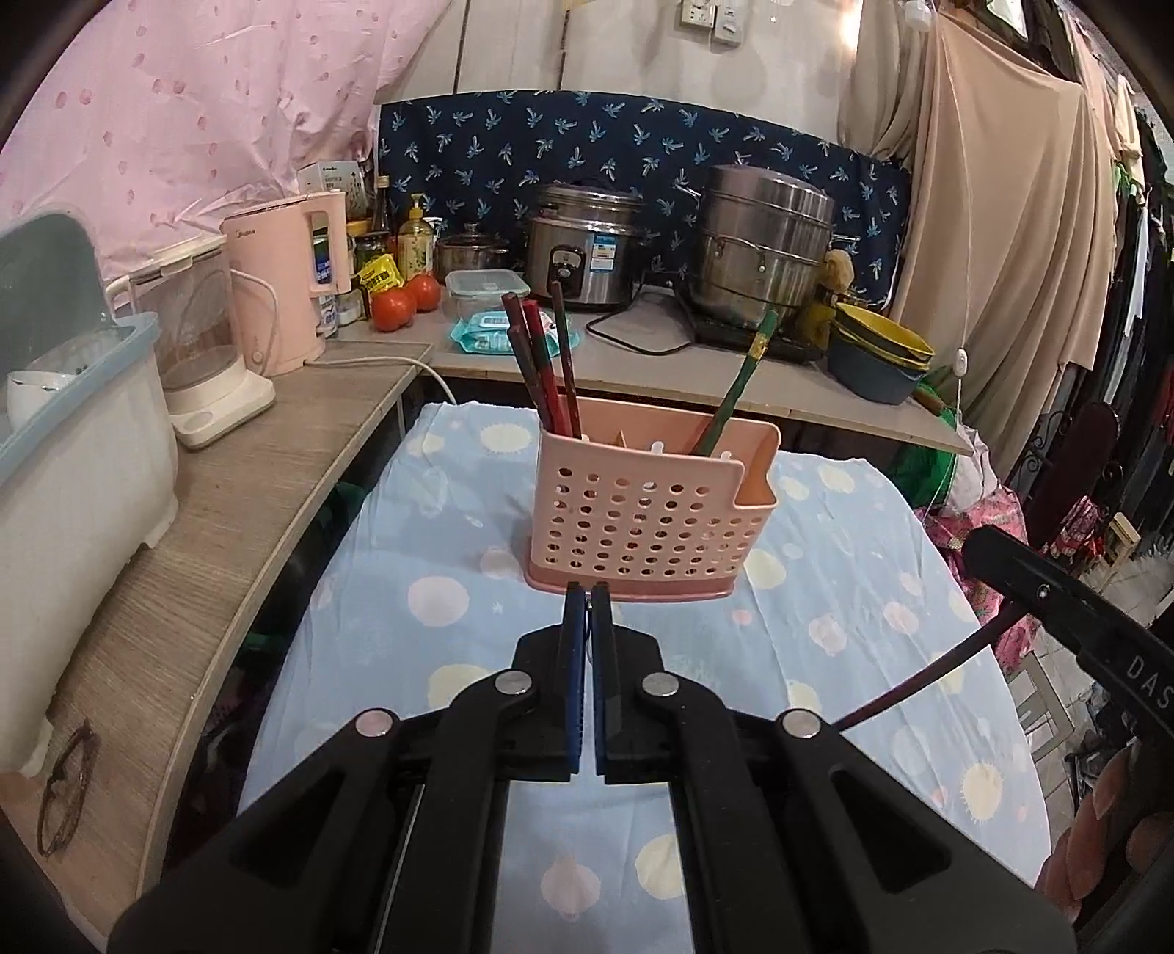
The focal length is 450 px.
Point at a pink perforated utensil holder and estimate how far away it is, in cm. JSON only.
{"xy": [662, 528], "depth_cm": 32.1}
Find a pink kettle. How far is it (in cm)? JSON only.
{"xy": [271, 240], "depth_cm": 41.3}
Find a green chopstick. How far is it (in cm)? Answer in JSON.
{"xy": [706, 439], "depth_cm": 32.8}
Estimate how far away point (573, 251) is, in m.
0.801
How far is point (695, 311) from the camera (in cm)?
87.5
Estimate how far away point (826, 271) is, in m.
0.851
